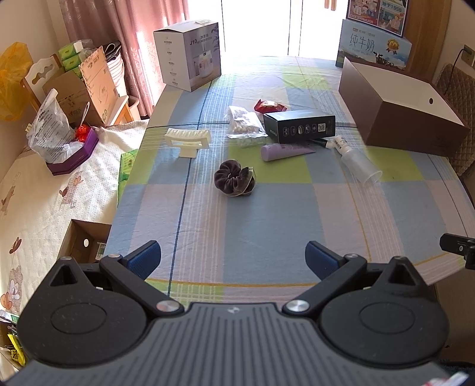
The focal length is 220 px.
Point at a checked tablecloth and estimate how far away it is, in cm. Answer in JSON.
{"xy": [267, 231], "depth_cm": 32.2}
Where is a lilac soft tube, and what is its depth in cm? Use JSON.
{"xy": [286, 150], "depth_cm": 40.0}
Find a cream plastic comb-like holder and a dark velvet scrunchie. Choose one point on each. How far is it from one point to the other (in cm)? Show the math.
Cream plastic comb-like holder: pixel (188, 139), depth: about 40.1 cm
Dark velvet scrunchie: pixel (235, 177), depth: about 34.5 cm
Gap across the image: about 11.5 cm
Depth gap = 40.1 - 34.5 = 5.6 cm
Distance = sqrt(gap across the image^2 + depth gap^2) = sqrt(11.5^2 + 5.6^2) = 12.8 cm
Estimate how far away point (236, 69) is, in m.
0.669
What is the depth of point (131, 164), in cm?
67.2
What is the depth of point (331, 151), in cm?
42.4
